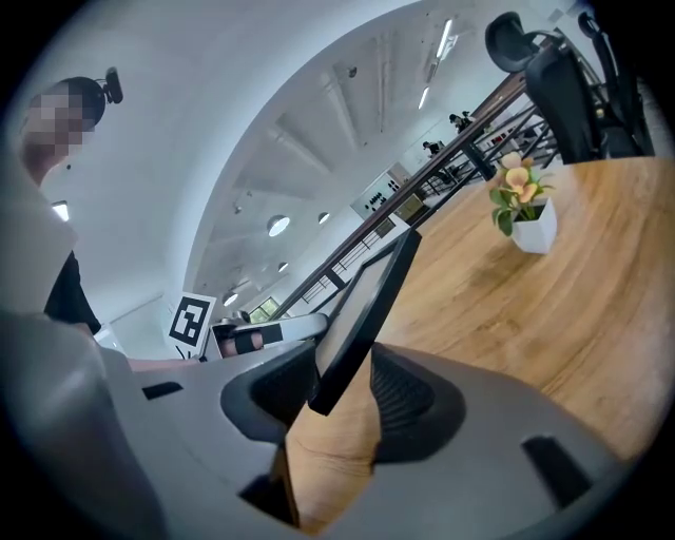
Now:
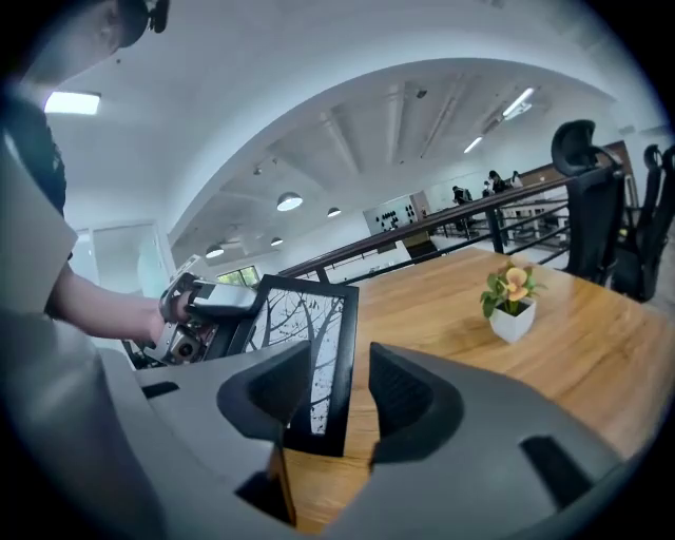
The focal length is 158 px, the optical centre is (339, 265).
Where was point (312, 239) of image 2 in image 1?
[314, 251]
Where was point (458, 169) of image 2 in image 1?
[420, 127]
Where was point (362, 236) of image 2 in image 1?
[357, 226]
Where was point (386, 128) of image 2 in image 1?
[336, 118]
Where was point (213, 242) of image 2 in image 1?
[225, 290]
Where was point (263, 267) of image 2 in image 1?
[280, 294]
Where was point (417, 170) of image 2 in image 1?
[382, 145]
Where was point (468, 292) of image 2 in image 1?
[479, 226]
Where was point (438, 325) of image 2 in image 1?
[463, 270]
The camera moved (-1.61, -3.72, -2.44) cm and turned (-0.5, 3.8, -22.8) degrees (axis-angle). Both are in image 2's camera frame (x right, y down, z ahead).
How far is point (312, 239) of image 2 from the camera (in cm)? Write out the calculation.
In image 1: (314, 251)
Lens distortion: small
Corrected for the turn = (314, 251) rotated by (0.5, -3.8, 22.8) degrees = (311, 239)
Shift in x = 311 − 312 = -1 px, too small to triangulate
Depth ≈ 628.7 cm
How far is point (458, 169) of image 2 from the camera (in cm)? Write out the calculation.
In image 1: (420, 127)
Lens distortion: too large to triangulate
Depth ≈ 445.5 cm
